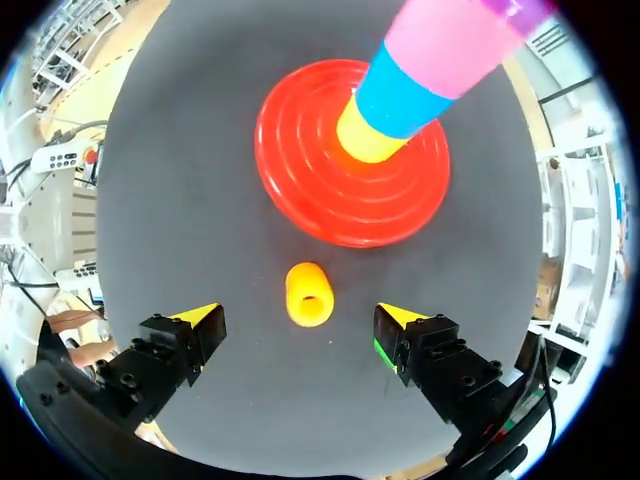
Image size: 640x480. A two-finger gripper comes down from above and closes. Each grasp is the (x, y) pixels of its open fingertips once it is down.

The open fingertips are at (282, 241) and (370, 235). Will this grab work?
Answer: No

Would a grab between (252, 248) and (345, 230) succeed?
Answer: No

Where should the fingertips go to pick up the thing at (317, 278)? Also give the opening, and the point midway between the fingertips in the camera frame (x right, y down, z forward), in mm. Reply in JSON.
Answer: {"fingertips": [[272, 295], [342, 282]], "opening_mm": 50, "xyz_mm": [0, 39, 145]}

